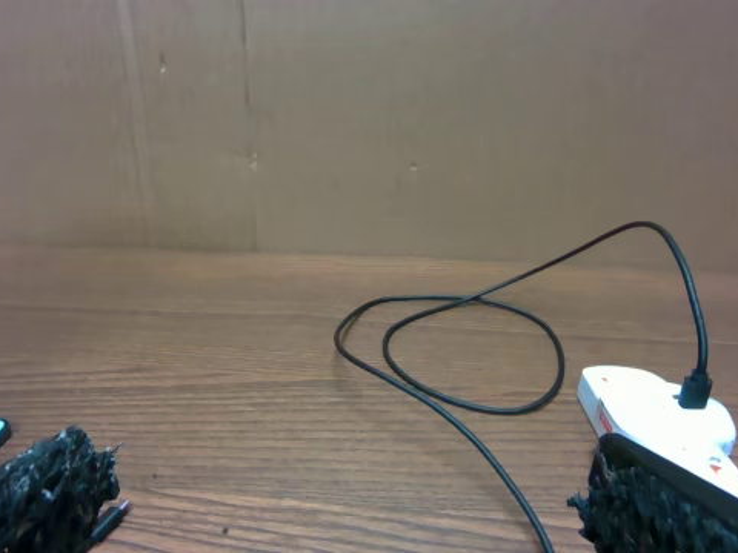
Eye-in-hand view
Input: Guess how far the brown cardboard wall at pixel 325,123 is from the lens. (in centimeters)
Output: Estimated at 57.0 cm.
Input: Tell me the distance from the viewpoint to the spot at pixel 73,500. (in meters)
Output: It's 0.081 m away.
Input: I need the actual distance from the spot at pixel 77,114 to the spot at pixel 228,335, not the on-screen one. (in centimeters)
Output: Around 35.0 cm.
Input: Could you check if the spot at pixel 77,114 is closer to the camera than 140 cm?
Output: yes
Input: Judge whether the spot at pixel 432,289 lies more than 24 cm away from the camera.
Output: yes
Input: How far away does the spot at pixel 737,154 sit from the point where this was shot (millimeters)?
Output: About 558 mm.
